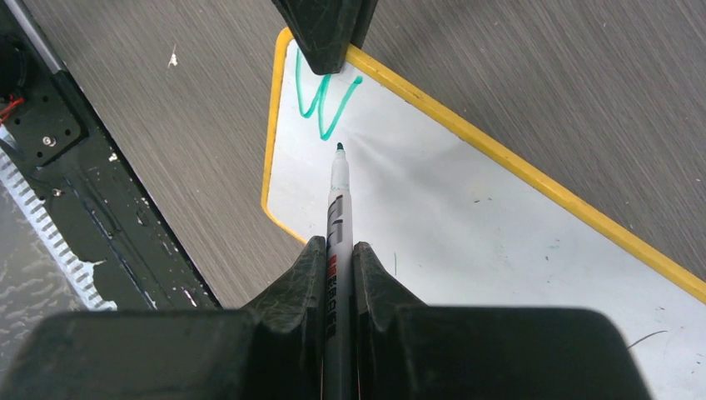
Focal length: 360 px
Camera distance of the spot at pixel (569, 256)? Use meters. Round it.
0.16
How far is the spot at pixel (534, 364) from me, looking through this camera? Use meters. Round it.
0.03
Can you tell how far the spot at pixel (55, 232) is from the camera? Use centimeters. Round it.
38
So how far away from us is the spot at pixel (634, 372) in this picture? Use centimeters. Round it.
3
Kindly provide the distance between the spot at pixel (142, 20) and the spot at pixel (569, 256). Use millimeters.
410
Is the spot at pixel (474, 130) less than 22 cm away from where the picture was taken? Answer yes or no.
yes
